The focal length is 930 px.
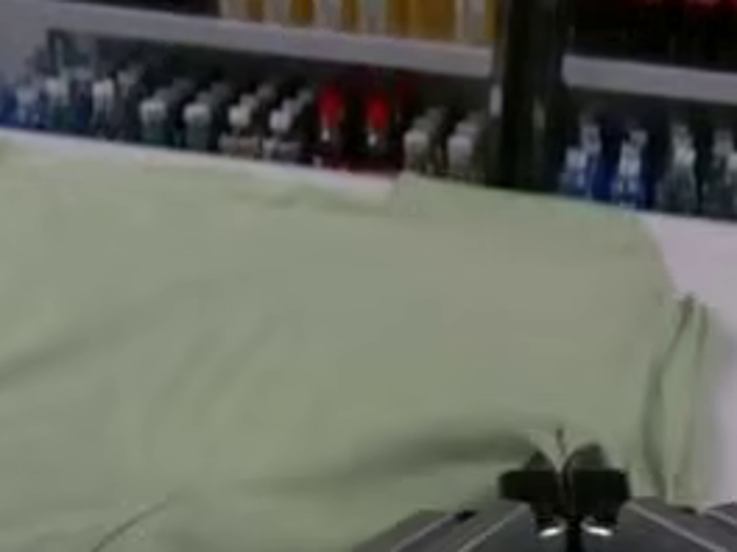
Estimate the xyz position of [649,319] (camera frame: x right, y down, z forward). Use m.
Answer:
(0.166, 0.026, 0.529)

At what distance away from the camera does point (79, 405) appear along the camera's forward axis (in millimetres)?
469

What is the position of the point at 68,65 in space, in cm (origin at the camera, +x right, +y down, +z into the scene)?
(-51.3, -36.9, 174.5)

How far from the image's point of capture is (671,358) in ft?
1.58

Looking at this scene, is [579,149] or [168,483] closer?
[168,483]

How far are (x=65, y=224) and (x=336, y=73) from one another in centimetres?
109.8

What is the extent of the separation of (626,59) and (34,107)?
960 mm

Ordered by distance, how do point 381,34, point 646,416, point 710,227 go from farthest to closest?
1. point 381,34
2. point 710,227
3. point 646,416

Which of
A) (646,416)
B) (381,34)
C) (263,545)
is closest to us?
(263,545)

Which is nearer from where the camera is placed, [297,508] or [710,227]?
[297,508]

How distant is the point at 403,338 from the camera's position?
0.52 m

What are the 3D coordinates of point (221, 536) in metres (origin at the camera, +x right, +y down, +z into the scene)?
(-0.055, 0.102, 0.378)

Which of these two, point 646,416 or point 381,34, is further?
point 381,34

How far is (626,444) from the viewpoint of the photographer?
42.8cm

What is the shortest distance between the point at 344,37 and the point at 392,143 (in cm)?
18.1

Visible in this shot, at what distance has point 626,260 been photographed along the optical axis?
0.59 metres

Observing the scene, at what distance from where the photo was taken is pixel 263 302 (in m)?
0.55

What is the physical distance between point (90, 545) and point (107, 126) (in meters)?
1.32

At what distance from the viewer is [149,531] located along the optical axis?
383 millimetres

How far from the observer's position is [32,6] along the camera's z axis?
5.018 feet

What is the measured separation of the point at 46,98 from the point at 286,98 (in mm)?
377

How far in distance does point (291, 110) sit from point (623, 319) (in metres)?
1.11

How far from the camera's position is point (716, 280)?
57.5 cm
